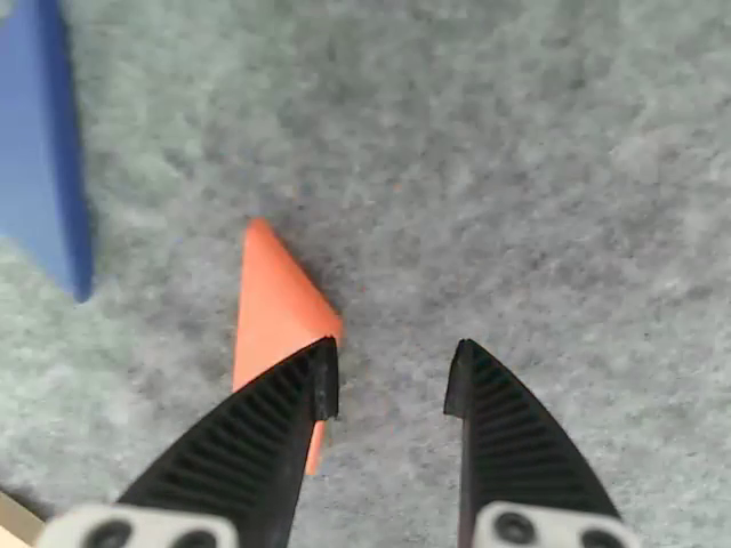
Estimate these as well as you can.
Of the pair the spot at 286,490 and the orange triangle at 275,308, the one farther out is the orange triangle at 275,308.
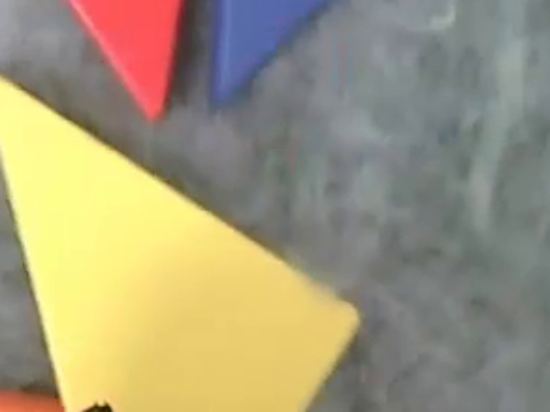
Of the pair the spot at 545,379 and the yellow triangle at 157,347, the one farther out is the spot at 545,379.
